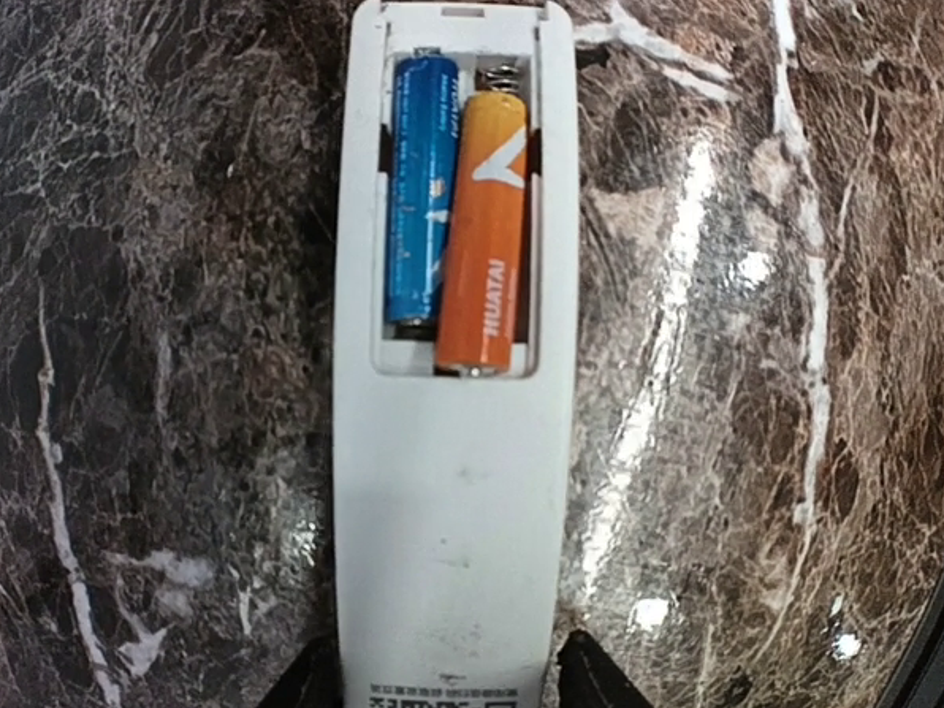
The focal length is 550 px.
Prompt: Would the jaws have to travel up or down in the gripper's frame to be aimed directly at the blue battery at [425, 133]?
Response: up

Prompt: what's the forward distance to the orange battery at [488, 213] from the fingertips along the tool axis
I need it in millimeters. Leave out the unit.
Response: 13

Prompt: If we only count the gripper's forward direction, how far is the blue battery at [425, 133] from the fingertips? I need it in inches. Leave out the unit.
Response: 0.8

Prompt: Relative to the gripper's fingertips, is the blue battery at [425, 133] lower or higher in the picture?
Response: Higher

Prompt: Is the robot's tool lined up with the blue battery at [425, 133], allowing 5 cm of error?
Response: No

